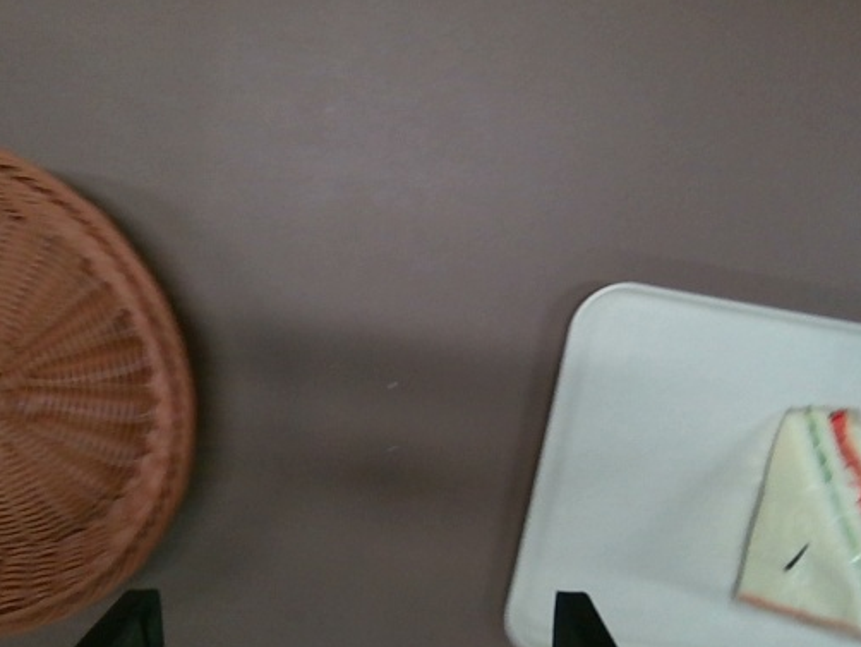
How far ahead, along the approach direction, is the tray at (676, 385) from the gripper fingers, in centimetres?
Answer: 27.3 cm
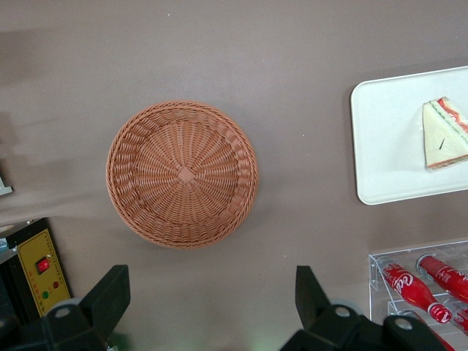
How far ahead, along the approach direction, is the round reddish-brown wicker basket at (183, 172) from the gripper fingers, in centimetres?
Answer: 42.9 cm
